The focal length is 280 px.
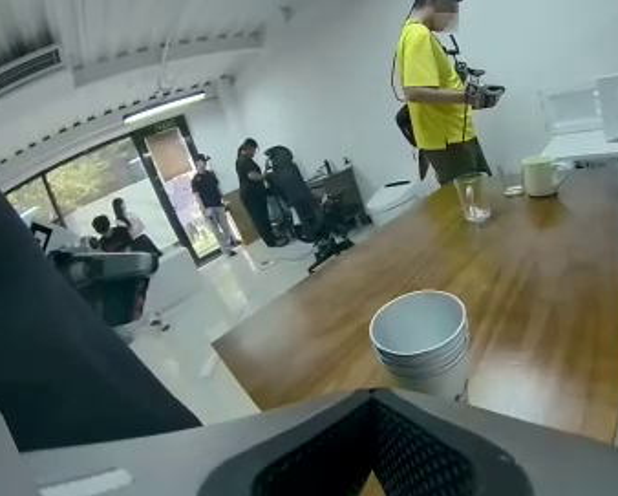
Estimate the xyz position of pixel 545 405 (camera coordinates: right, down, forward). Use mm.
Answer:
(194, 137, 157)

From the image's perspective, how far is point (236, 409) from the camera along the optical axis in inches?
54.20

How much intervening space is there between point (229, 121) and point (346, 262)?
494.9cm

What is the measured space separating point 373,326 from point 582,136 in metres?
1.42

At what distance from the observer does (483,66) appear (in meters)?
1.56

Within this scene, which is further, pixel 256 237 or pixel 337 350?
pixel 256 237

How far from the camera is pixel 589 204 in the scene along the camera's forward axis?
15.16 inches

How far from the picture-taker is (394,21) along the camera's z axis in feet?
6.39

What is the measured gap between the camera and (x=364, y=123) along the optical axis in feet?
9.04

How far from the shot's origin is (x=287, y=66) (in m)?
3.28

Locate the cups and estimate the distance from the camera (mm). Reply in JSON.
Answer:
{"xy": [421, 335], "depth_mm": 219}

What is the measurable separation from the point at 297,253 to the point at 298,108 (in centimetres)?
188.5

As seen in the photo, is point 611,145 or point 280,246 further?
point 280,246

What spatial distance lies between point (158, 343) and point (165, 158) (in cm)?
336.8

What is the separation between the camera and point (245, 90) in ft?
14.09

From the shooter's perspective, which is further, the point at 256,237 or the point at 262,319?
the point at 256,237

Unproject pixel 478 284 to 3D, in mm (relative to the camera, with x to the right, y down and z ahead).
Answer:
(246, 54, 350)

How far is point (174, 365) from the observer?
2.09 metres
